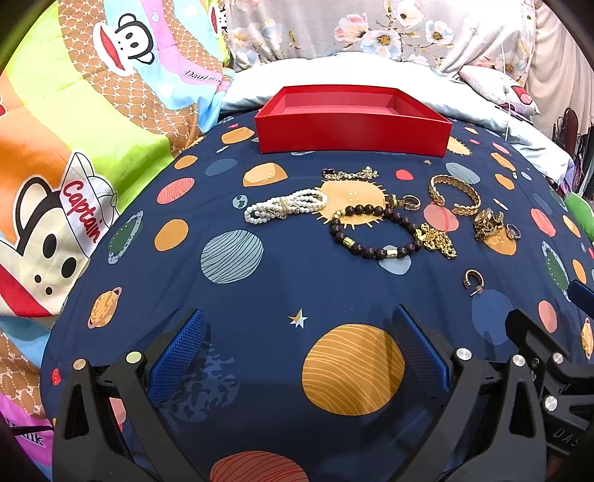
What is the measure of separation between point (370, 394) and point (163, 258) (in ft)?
0.567

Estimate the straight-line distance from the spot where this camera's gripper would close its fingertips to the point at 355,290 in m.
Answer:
0.036

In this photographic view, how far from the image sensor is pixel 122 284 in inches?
5.76

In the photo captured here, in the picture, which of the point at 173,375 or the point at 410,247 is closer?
the point at 173,375

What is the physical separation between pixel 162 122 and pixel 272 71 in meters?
0.652

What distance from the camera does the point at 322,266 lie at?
0.486 ft

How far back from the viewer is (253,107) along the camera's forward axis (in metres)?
0.431

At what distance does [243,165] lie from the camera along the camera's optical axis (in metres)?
0.251

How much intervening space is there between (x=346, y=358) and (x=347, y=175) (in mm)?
171

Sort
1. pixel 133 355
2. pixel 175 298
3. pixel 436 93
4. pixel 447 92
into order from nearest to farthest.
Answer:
pixel 133 355
pixel 175 298
pixel 436 93
pixel 447 92

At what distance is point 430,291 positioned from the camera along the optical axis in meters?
0.126

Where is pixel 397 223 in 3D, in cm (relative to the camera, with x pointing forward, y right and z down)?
(17.0, 8.0, -1.4)

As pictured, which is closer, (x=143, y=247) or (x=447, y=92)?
(x=143, y=247)

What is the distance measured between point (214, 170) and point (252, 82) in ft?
1.487

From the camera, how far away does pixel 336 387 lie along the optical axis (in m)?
0.095

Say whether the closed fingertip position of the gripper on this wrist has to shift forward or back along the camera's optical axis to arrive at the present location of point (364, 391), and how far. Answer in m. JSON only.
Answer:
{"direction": "back", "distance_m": 0.038}

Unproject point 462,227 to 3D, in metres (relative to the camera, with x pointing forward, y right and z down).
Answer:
(0.161, 0.143, -0.012)

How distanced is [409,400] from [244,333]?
0.323ft

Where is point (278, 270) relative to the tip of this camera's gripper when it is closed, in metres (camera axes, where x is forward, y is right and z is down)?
(0.018, -0.012, -0.015)

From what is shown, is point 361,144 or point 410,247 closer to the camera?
point 410,247

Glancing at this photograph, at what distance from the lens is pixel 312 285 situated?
13.9 cm

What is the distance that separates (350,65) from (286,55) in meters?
0.359

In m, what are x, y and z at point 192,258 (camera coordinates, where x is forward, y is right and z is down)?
(0.160, -0.080, 0.013)

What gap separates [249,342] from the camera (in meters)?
0.116

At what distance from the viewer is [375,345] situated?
0.109 meters

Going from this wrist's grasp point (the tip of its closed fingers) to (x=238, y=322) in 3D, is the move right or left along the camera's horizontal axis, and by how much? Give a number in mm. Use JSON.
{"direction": "left", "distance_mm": 35}

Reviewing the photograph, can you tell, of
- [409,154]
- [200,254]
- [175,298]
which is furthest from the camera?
[409,154]
